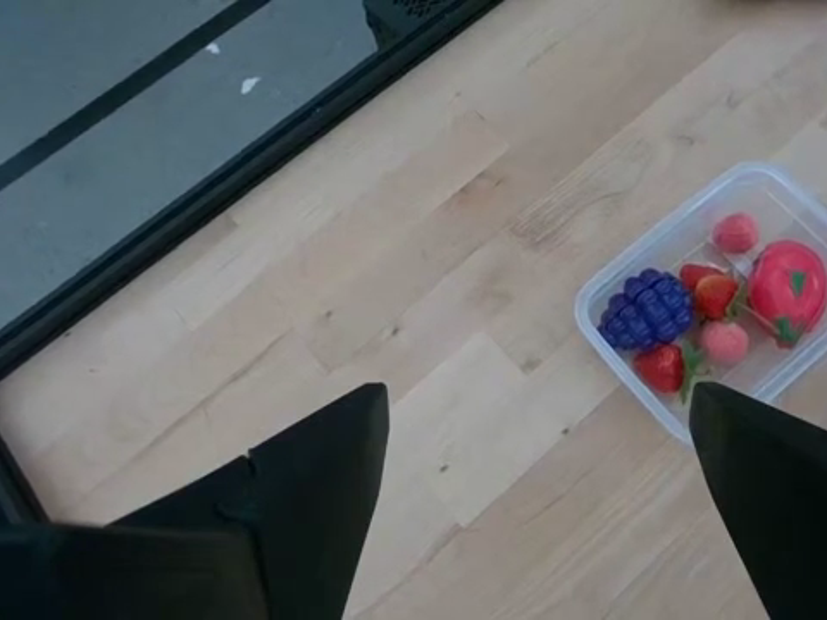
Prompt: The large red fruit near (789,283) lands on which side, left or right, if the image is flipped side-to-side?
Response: left

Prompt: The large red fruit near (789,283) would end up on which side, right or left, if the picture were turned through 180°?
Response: left

